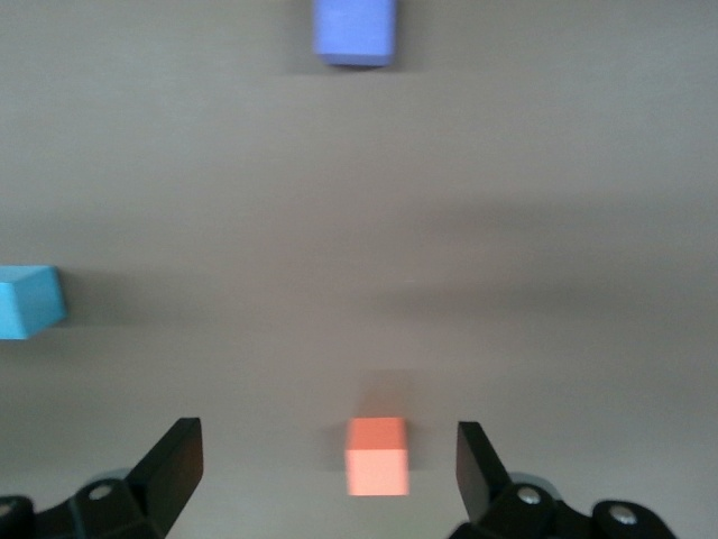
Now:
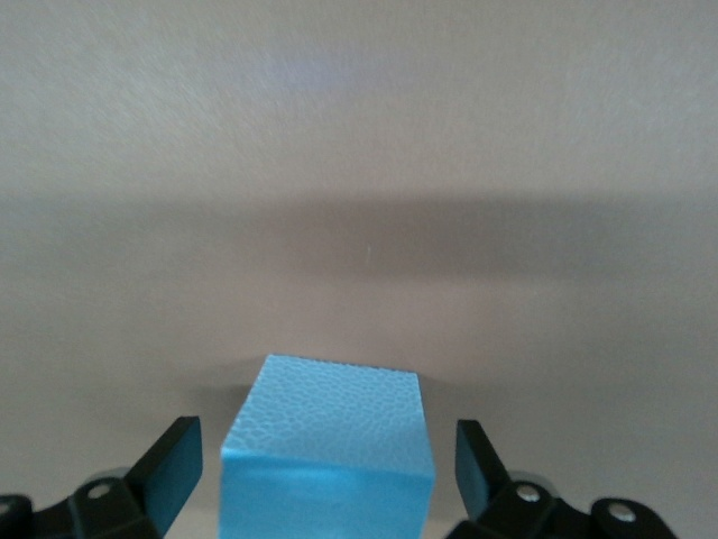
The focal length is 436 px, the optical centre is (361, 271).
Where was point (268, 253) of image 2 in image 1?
[326, 194]
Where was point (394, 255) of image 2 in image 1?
[371, 193]
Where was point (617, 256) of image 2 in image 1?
[453, 191]
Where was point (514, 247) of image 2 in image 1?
[415, 189]
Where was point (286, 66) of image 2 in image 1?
[331, 128]
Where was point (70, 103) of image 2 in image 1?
[257, 143]
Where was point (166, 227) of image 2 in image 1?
[289, 186]
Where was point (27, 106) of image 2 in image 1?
[242, 145]
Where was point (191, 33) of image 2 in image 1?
[299, 118]
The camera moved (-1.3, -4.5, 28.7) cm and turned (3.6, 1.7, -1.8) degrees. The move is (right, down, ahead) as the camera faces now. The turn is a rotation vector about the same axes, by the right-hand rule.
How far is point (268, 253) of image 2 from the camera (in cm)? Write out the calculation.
In image 1: (326, 194)
Lens distortion: small
Corrected for the turn = (326, 194) rotated by (-3.6, -1.7, 1.8) degrees = (315, 221)
Parallax in x = 315 - 268 = 47 px
Pixels from centre = 315 - 361 = -46 px
Depth = (focal length × move right - pixels from centre × move ahead) / parallax = (436 × (-1.3) - (-46) × 28.7) / 47 = (-566.8 - (-1320.2)) / 47 = 753.4 / 47 = 16.0 cm
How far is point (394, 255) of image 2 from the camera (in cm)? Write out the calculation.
In image 1: (371, 193)
Lens distortion: small
Corrected for the turn = (371, 193) rotated by (-3.6, -1.7, 1.8) degrees = (360, 221)
Parallax in x = 360 - 394 = -34 px
Pixels from centre = 360 - 361 = -1 px
Depth = (focal length × move right - pixels from centre × move ahead) / parallax = (436 × (-1.3) - (-1) × 28.7) / (-34) = (-566.8 - (-28.7)) / (-34) = -538.1 / (-34) = 15.8 cm
